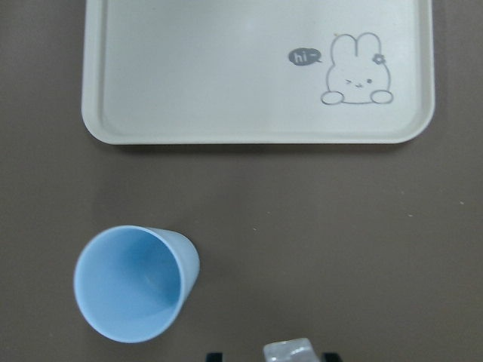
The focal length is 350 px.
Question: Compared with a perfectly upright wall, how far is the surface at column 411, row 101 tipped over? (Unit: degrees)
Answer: 87 degrees

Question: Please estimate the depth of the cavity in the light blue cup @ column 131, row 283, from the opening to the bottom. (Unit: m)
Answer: 0.08 m

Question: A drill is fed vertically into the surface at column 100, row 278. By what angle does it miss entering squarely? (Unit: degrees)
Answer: 79 degrees

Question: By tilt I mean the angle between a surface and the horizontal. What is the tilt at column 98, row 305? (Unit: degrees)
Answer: 82 degrees

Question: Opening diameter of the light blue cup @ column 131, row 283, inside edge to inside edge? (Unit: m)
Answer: 0.07 m

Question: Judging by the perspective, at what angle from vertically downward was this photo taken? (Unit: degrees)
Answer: 8 degrees

